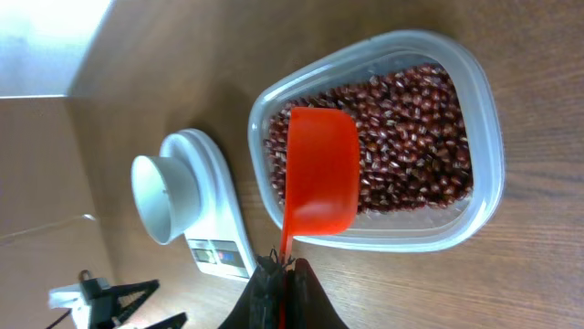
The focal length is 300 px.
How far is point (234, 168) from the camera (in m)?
0.393
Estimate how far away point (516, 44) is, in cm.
17.0
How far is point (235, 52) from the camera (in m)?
0.345
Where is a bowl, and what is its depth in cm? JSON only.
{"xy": [177, 197], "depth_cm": 35.5}
